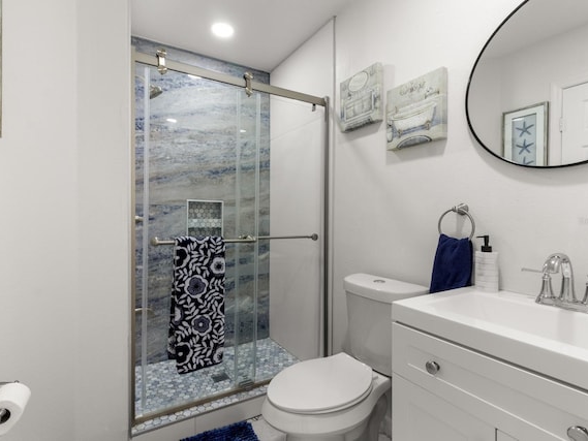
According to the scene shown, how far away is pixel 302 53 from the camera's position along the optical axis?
2261 millimetres

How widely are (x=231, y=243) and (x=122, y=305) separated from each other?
676 millimetres

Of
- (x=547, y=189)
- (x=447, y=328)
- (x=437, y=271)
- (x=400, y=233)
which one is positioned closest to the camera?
(x=447, y=328)

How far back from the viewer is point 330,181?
80.5 inches

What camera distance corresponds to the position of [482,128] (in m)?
1.21

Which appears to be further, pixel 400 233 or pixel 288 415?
pixel 400 233

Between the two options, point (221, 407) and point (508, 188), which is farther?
point (221, 407)

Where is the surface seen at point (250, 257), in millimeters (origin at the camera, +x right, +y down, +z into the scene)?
(-270, 230, 1884)

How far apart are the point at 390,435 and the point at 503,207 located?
3.94ft

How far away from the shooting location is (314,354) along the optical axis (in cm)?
209

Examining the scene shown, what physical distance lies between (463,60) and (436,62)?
0.40ft

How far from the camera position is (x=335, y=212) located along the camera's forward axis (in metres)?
2.01

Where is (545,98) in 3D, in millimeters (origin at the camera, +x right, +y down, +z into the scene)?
(855, -416, 1062)

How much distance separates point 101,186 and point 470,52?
159 cm

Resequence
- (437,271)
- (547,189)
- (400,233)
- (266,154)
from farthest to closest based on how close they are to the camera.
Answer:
1. (266,154)
2. (400,233)
3. (437,271)
4. (547,189)

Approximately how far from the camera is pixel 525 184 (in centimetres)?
111

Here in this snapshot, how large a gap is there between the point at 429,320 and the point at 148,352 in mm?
1549

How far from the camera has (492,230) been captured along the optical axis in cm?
120

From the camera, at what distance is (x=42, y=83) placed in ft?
3.06

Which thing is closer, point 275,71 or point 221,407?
point 221,407

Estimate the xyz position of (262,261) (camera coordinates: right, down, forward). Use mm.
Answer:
(-203, 268, 1977)

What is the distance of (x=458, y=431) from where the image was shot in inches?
32.9

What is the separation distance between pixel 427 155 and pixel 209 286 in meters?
1.31
